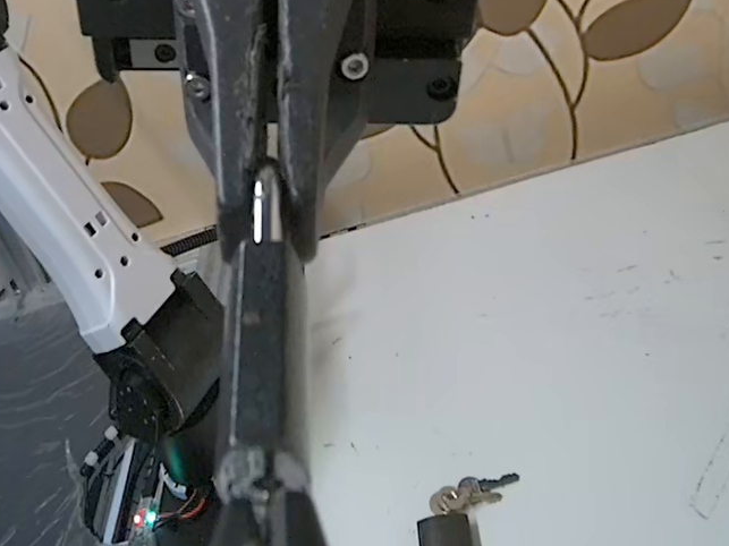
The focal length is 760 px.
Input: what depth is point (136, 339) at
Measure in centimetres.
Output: Approximately 48.8 centimeters.
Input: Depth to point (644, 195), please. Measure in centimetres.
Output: Approximately 71.0 centimeters.
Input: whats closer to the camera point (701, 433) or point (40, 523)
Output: Point (701, 433).
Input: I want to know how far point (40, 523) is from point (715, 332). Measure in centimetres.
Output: Approximately 51.3 centimeters.
